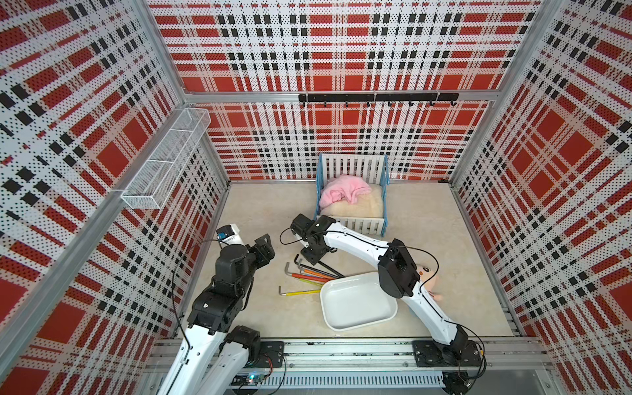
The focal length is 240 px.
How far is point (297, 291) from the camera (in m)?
0.875
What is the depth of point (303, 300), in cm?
86.4
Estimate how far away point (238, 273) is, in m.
0.526
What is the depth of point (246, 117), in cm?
100.5
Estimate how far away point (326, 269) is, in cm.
93.2
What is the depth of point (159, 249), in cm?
79.9
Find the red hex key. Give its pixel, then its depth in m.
(287, 264), 0.942 m
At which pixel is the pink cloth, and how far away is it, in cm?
(347, 188), 98.3 cm
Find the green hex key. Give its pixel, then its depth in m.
(302, 280), 0.909 m
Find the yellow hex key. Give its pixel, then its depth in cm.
(308, 291), 87.4 cm
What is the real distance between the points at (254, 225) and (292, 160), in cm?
37.1
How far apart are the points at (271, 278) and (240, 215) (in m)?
0.362
